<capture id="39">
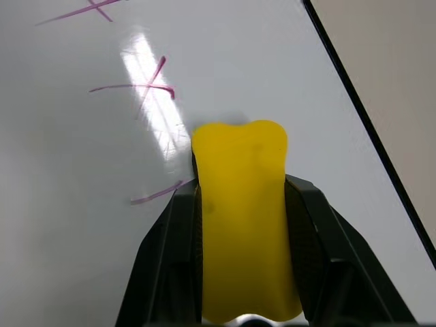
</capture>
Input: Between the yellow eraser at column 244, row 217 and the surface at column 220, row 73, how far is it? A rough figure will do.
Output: 3 inches
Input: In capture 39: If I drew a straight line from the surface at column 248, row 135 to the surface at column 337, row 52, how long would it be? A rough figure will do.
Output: 3 inches
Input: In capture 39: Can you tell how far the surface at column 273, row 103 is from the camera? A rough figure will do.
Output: 5 inches
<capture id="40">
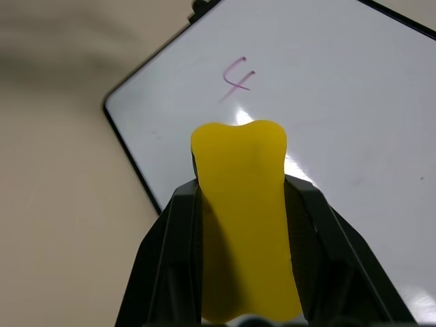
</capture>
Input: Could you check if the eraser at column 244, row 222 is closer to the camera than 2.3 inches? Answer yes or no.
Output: no
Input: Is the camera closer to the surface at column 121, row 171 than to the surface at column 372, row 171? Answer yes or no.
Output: no
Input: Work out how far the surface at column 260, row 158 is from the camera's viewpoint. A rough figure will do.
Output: 4 inches
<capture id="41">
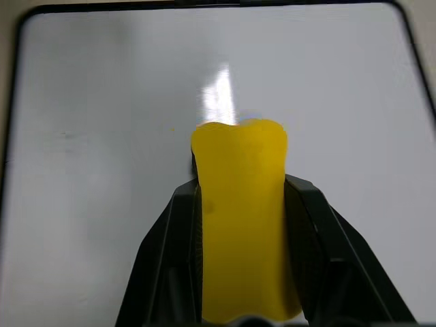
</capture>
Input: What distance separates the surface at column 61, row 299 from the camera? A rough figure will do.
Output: 4 inches
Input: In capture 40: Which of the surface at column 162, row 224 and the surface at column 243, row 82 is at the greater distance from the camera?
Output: the surface at column 243, row 82
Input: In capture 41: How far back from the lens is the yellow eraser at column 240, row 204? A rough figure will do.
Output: 3 inches
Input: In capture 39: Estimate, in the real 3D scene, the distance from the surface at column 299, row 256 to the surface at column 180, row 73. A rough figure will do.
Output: 4 inches
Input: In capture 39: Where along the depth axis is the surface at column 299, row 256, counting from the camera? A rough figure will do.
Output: 3 inches
